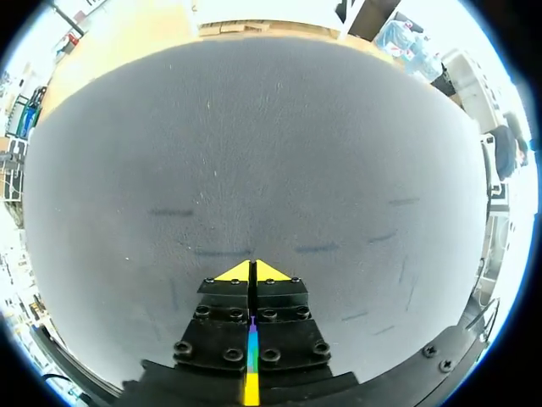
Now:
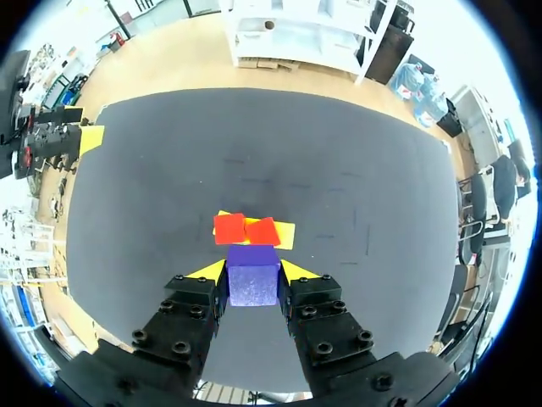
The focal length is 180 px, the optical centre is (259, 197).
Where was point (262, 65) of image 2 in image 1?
[226, 30]
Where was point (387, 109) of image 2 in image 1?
hidden
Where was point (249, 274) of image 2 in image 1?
moved
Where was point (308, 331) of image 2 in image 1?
on the gripper
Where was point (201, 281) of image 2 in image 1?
on the gripper
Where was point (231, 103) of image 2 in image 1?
[152, 77]
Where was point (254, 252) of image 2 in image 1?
moved
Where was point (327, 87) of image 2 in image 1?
hidden
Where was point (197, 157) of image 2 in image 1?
[107, 204]
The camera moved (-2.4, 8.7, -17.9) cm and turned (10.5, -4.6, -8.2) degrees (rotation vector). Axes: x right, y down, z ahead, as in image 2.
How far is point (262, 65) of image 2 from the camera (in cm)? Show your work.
Same point in image 1: (226, 30)
Lens distortion: too large to triangulate
Depth by eye ≈ 119.3 cm
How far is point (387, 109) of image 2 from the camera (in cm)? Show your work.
Same point in image 1: hidden, so can't triangulate
Depth by eye ≈ 109.2 cm
